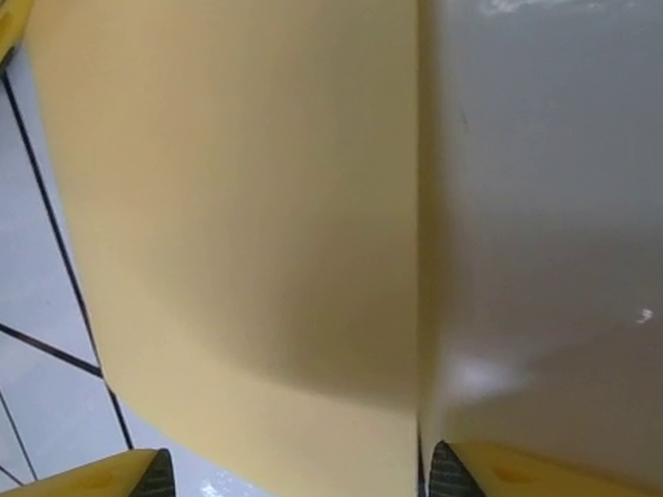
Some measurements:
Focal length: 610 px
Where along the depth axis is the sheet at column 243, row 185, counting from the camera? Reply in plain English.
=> Relative to the camera, the sheet at column 243, row 185 sits at a depth of 4.0 inches.
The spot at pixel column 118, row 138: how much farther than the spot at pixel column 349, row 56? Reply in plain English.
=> How much farther the spot at pixel column 118, row 138 is than the spot at pixel column 349, row 56 from the camera: 1.5 inches.
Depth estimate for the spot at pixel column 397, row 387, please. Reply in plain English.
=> The range from the camera to the spot at pixel column 397, row 387 is 3.9 inches.
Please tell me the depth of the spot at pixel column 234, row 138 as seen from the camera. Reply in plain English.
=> The distance from the camera to the spot at pixel column 234, row 138 comes out to 3.9 inches.
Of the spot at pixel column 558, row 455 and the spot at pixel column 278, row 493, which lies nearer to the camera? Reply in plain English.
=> When the spot at pixel column 558, row 455 and the spot at pixel column 278, row 493 are compared by distance to the camera, the closer is the spot at pixel column 558, row 455.
